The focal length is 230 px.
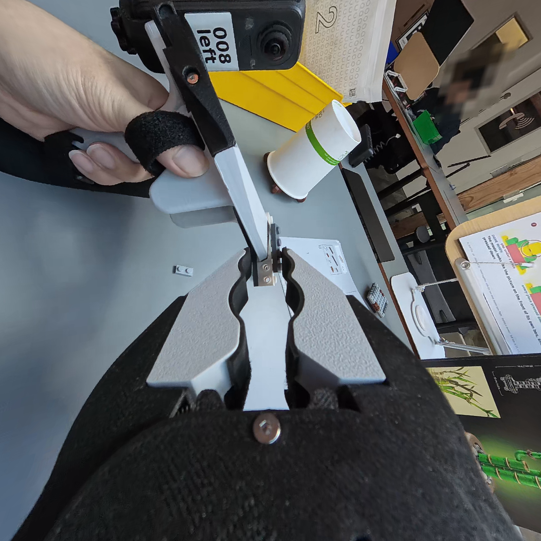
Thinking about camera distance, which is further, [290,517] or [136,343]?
[136,343]

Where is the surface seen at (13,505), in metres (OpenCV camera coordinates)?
(-0.136, 0.124, 0.120)

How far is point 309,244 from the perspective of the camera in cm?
36.9

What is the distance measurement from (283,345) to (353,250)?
277 millimetres

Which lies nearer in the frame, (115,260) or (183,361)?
(183,361)

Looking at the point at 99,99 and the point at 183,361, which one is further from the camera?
the point at 99,99

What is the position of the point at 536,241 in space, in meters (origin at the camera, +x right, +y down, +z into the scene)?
(0.442, -0.048, 0.377)

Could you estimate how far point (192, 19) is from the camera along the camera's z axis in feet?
0.476

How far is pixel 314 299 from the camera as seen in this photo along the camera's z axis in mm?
93

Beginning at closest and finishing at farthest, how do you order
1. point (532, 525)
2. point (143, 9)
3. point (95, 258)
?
point (143, 9)
point (95, 258)
point (532, 525)

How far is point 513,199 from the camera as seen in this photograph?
1.989 meters

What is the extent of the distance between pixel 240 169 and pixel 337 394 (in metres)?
0.115

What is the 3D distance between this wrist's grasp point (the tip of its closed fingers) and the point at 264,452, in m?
0.118

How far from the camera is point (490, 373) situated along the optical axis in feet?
1.047

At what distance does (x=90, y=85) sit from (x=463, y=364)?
50.4 cm

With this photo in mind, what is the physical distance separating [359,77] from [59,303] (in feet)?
1.651

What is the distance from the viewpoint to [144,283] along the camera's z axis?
196mm

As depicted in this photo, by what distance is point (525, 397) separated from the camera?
0.290 m

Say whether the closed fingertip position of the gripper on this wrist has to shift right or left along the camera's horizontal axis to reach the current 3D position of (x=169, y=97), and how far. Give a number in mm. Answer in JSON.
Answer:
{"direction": "left", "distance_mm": 59}

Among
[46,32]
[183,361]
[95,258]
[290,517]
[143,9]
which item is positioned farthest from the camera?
[95,258]

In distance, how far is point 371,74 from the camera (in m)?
0.367

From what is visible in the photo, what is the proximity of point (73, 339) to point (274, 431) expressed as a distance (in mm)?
172

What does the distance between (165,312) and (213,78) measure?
0.359 m

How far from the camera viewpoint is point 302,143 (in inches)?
11.87

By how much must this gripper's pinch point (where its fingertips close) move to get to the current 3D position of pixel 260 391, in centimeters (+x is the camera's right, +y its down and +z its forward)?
(-0.9, 13.6, 7.7)

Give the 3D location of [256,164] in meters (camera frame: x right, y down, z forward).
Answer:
(-0.022, -0.164, 0.351)

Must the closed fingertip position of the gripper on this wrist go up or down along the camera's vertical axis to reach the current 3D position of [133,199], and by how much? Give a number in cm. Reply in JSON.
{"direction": "up", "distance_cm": 5.4}
